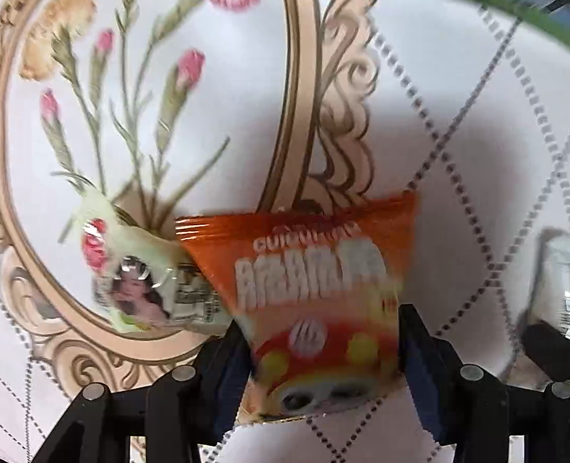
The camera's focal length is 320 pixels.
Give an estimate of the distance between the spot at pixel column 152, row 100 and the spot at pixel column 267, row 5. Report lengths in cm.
5.9 cm

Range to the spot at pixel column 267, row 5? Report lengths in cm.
10.4 cm

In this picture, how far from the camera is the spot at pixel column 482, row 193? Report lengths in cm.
10.8 cm

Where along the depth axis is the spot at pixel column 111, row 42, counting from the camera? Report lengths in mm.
106 mm

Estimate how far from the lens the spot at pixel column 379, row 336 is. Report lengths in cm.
9.0 cm

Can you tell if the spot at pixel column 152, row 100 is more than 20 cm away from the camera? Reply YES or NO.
NO

